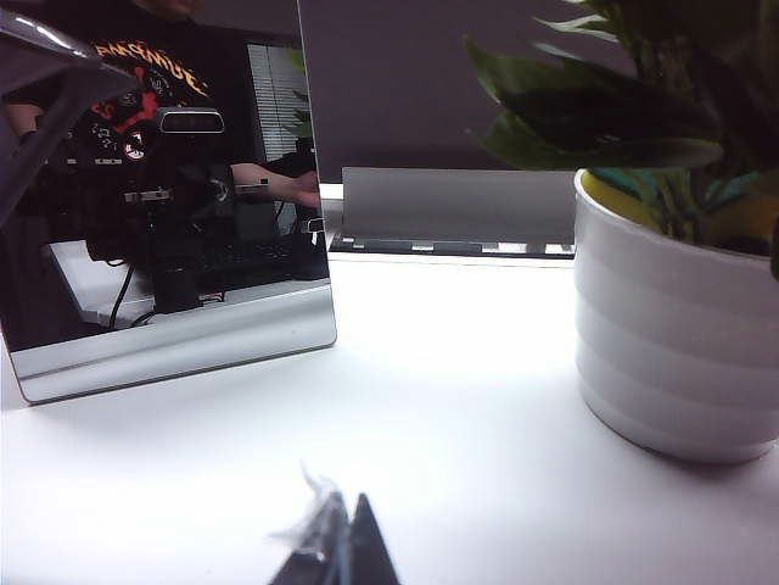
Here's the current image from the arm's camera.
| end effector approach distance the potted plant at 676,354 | 15 cm |
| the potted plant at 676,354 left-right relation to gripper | Right |
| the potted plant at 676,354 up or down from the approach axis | Down |
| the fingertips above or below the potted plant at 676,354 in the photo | Below |
